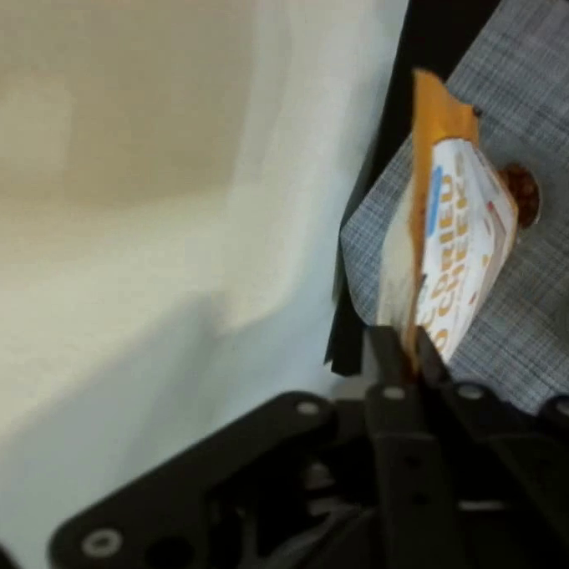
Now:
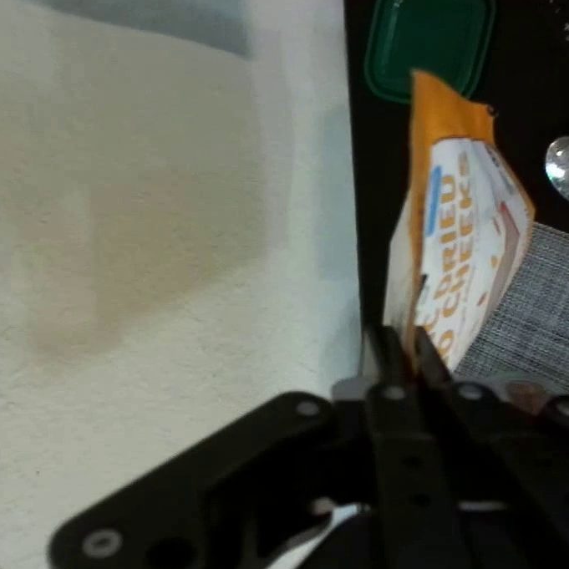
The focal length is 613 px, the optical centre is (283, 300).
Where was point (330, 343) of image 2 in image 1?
[360, 91]
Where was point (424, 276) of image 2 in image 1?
moved
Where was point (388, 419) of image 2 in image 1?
on the gripper
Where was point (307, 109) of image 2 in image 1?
out of view
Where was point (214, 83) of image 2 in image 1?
out of view
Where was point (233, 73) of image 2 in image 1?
out of view
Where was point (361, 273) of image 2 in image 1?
[402, 41]
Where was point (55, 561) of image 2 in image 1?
on the gripper
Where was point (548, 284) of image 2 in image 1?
out of view
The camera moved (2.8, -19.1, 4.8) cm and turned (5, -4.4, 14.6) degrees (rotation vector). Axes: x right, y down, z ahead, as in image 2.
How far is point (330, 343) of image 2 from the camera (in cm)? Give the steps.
Same point in image 1: (360, 91)
Lens distortion: small
Without the rotation = (360, 91) rotated by (-5, 4.4, -14.6) degrees = (357, 129)
Shift in y = 129 - 343 = -214 px
Pixels from centre = 129 - 300 = -171 px
Depth = (focal length * move down - pixels from centre * move ahead) / shift = (613 * (-19.1) - (-171) * 4.8) / (-214) = (-11708.3 - (-820.8)) / (-214) = -10887.5 / (-214) = 50.9 cm
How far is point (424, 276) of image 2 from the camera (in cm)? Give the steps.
Same point in image 1: it moved, so can't triangulate
Depth ~ 15.6 cm
